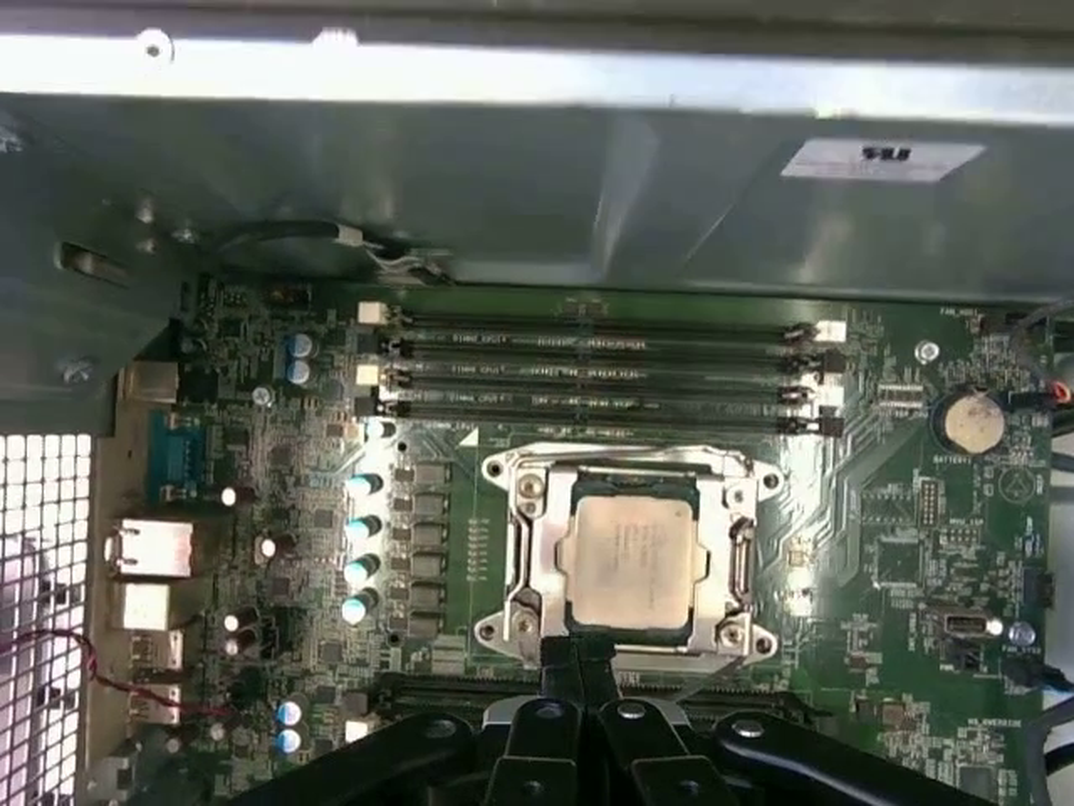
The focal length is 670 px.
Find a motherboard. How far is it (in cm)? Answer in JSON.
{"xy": [781, 494], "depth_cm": 22.7}
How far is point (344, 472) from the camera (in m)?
0.230
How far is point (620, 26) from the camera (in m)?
0.081
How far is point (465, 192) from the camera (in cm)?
15.1
